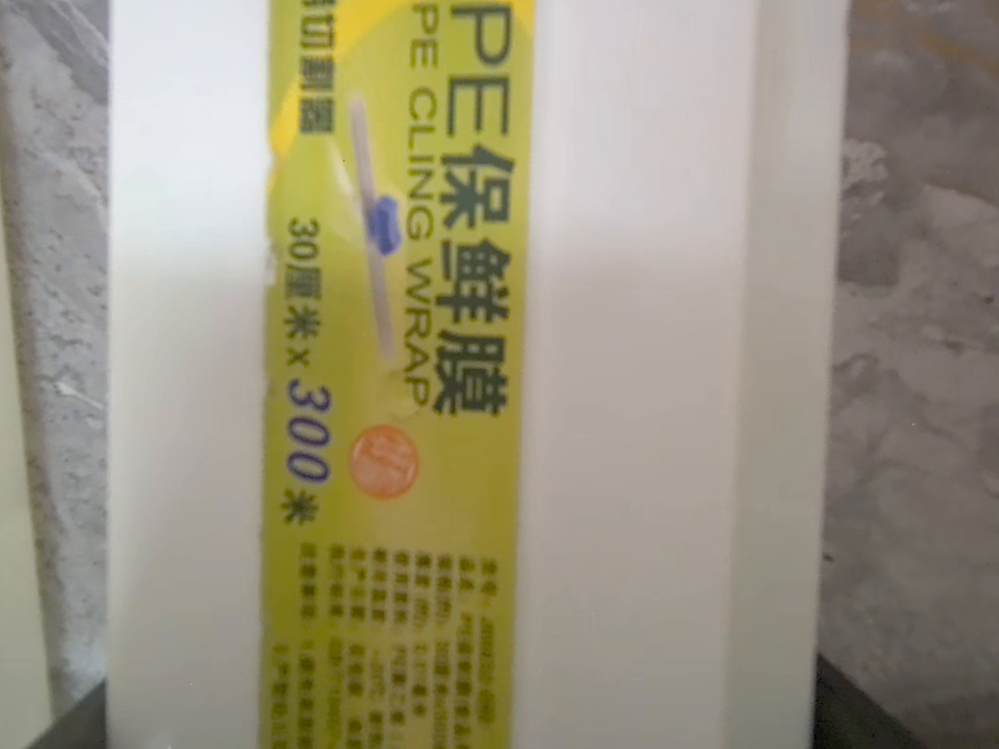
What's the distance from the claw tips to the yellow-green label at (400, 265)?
6.5 centimeters.
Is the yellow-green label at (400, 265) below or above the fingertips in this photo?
Above.
